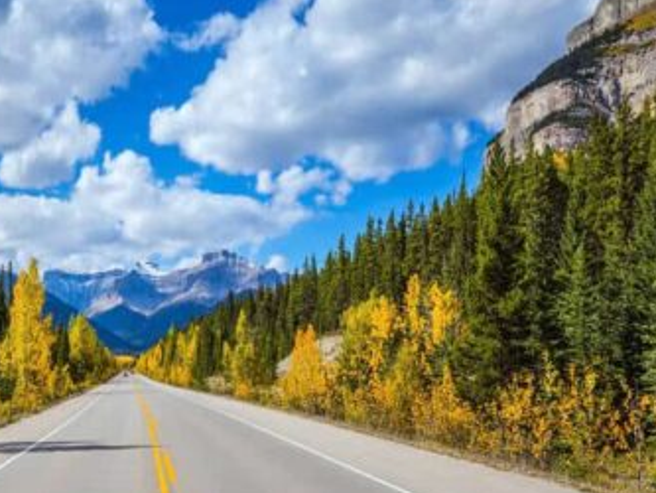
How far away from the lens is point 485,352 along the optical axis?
40026 mm

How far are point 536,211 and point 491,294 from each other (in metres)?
8.95

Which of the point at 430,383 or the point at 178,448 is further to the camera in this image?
the point at 430,383

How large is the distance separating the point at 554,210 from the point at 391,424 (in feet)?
169

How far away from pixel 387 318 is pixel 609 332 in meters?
12.9

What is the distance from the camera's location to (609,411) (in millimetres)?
42526

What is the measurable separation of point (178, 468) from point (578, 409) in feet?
76.2

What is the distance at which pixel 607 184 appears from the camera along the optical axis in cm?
7897

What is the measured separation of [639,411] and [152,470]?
25573 millimetres

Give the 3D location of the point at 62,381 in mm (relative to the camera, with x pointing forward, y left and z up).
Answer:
(69267, 25207, -12923)

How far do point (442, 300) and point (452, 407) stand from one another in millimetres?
13871

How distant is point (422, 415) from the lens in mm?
36522

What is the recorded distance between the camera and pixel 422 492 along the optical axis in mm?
15337

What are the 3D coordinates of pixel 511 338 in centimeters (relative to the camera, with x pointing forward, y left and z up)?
(4070, -858, -444)

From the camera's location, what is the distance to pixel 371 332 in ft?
176

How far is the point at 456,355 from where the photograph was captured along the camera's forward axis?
41057 mm

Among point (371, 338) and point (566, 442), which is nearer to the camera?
point (566, 442)

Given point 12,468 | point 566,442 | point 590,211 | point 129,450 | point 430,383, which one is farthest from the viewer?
point 590,211

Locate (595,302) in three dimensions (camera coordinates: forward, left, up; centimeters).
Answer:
(4775, -1457, -306)

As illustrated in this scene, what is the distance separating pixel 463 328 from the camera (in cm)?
4381

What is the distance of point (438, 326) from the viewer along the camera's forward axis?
48982 mm

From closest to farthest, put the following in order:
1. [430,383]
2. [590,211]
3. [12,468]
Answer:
[12,468], [430,383], [590,211]

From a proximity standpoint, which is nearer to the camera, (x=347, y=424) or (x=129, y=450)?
(x=129, y=450)
